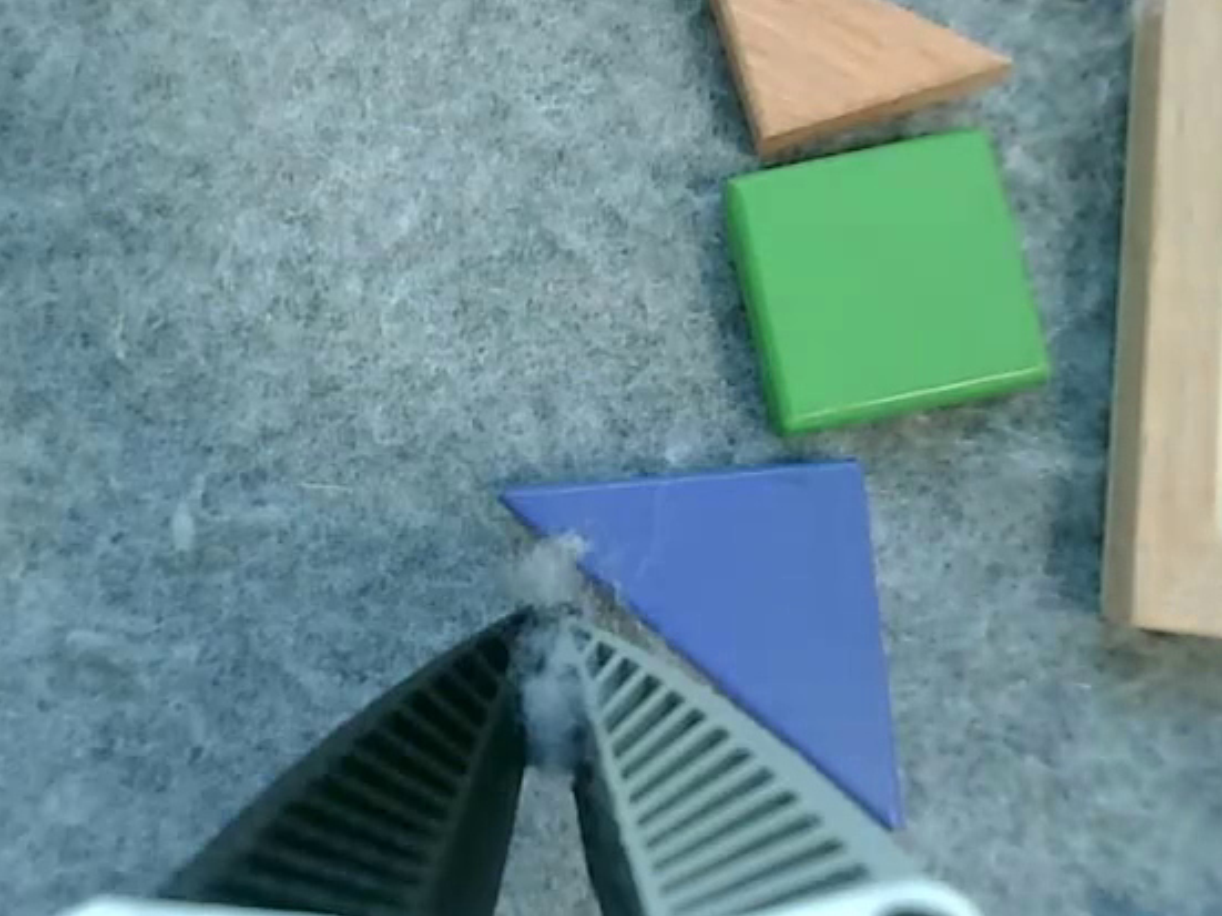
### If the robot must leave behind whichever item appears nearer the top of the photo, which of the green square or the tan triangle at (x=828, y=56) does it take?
The green square.

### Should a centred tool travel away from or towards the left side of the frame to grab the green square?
Away from.

